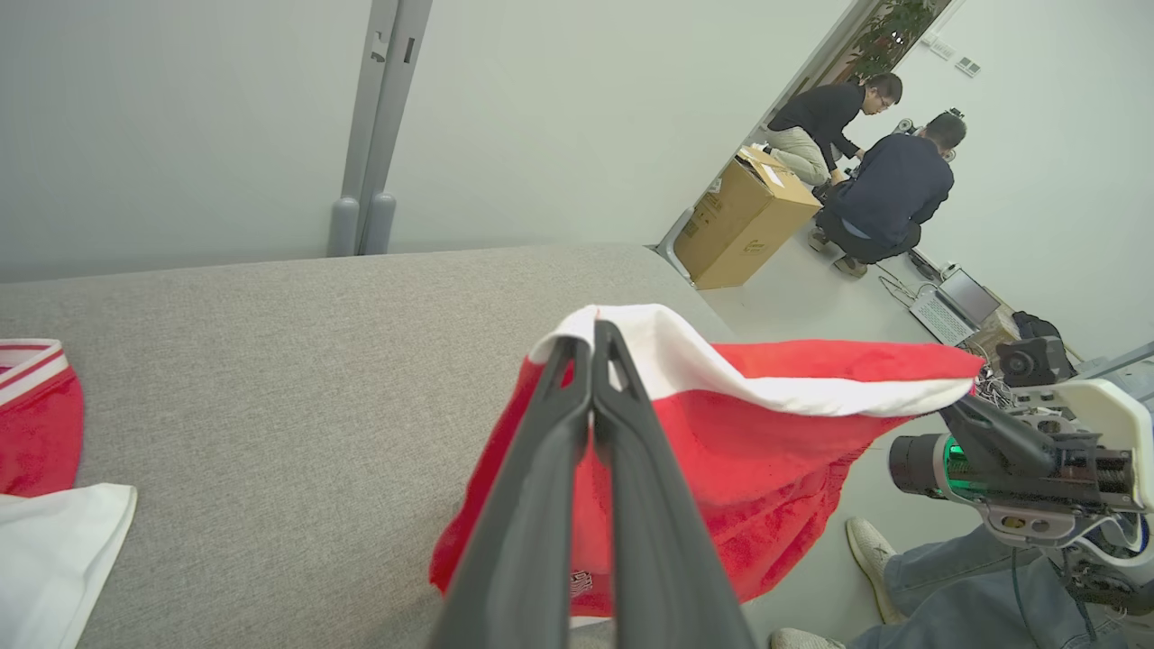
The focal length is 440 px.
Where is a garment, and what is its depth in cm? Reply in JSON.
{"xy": [899, 187], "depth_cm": 200.8}
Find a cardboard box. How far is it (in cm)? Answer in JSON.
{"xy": [751, 214], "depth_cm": 125.7}
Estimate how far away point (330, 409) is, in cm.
33.2
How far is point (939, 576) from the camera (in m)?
0.78
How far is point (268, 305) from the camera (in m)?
0.37
